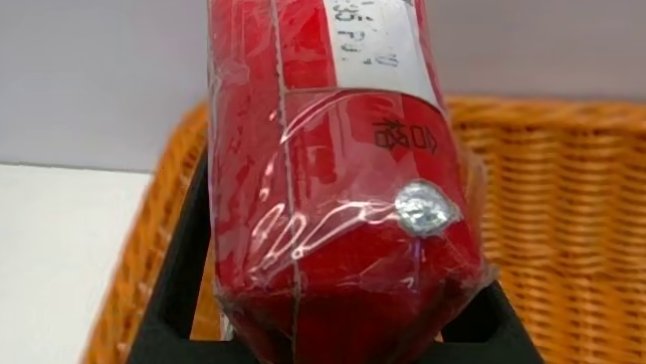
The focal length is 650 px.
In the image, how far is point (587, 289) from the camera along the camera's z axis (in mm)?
314

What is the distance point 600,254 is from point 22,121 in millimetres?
320

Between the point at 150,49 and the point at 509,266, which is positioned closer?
the point at 150,49

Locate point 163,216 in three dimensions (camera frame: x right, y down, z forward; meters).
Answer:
(-0.069, 0.015, 0.274)

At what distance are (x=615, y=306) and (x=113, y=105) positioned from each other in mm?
264

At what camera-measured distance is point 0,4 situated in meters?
0.28

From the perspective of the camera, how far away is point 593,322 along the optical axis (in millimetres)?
306

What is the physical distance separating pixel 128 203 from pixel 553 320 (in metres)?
0.24

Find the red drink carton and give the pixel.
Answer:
[340,172]

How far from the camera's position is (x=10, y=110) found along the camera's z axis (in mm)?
364

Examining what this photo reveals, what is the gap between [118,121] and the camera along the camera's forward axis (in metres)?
0.35

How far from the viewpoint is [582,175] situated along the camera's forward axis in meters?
0.29

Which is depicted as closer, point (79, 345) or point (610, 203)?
point (610, 203)

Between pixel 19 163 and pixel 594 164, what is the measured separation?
34.7cm

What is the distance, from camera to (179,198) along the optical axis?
0.929ft

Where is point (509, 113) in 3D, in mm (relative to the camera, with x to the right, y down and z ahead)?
(75, -28, 276)

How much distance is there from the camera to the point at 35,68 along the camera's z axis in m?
0.32

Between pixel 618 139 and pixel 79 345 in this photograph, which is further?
pixel 79 345
